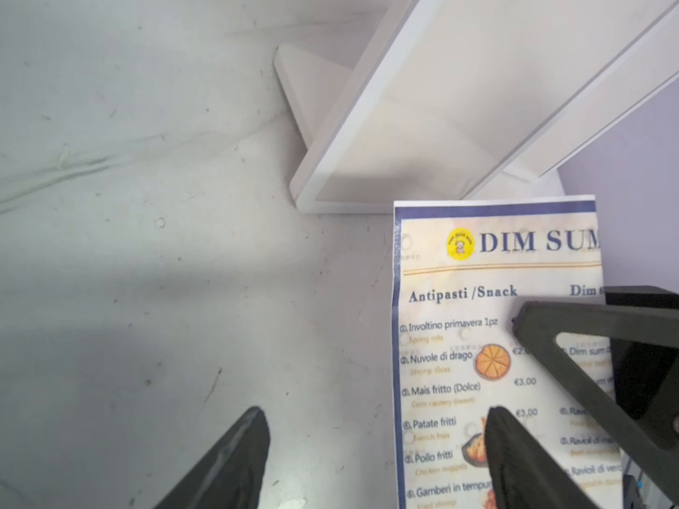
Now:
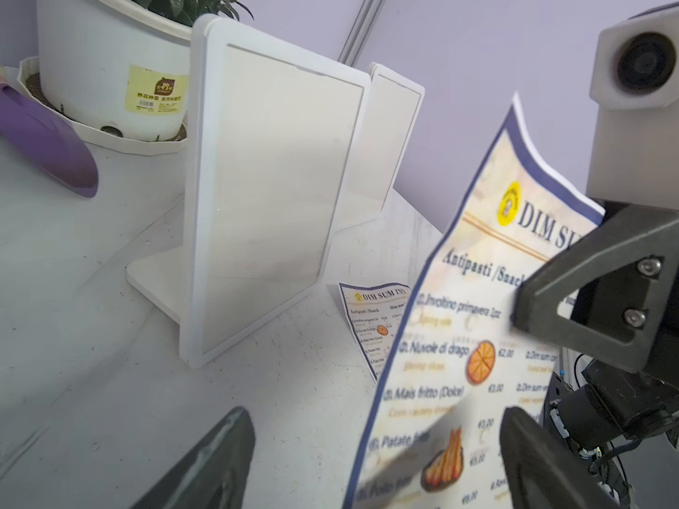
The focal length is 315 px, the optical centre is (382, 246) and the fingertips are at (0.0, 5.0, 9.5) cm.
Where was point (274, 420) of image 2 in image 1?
[351, 331]
